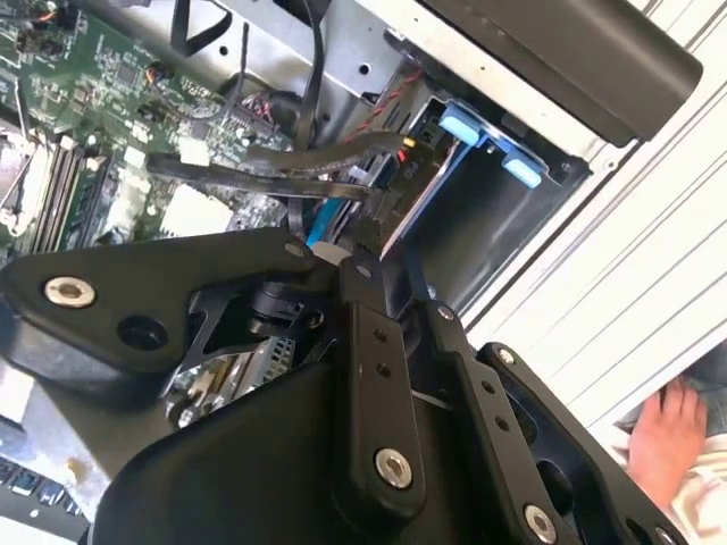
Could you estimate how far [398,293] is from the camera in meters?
0.135

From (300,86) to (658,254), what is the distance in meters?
0.315

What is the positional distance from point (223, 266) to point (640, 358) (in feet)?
1.462

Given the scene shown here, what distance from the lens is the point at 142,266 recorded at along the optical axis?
81mm

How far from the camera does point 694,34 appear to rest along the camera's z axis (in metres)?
0.293

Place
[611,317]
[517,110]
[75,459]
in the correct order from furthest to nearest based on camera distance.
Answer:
[611,317] → [517,110] → [75,459]

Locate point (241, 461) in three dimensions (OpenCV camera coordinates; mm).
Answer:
(-17, 27, 63)

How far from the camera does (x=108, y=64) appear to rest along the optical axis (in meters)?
0.302

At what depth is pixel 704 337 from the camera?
406 mm

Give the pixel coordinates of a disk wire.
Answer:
[392,196]

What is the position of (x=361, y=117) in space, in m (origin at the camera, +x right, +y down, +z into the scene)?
(-0.001, -0.110, 0.321)

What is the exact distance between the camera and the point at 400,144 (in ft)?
0.592

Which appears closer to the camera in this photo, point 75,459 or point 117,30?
point 75,459

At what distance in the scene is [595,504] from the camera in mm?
82

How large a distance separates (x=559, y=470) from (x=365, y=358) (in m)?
0.050

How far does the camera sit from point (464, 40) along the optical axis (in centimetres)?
15.1

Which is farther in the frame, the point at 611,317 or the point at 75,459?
the point at 611,317

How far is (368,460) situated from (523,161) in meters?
0.148
